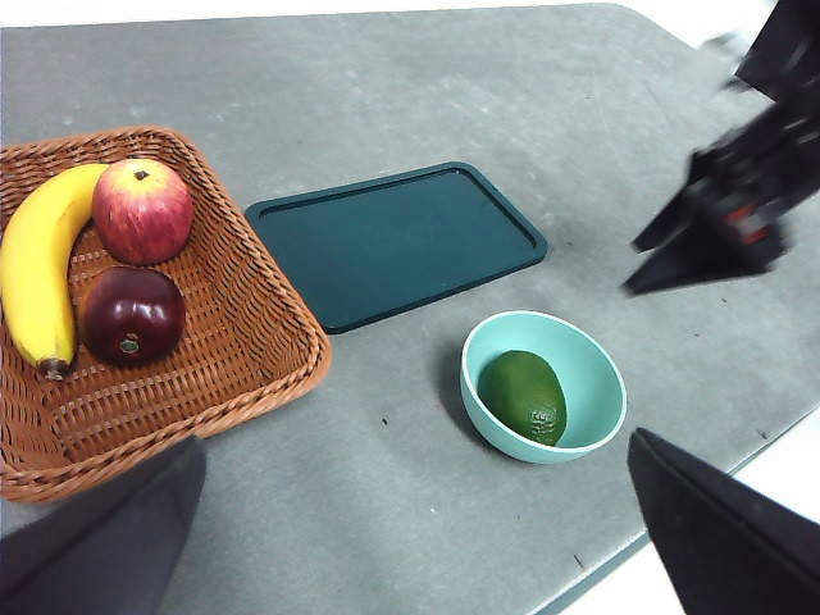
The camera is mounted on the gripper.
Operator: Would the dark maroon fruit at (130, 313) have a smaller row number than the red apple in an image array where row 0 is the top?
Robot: no
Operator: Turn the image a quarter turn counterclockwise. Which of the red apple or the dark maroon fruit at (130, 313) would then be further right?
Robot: the dark maroon fruit
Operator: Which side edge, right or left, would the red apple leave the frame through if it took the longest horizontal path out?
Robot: right
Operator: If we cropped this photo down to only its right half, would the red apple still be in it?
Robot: no
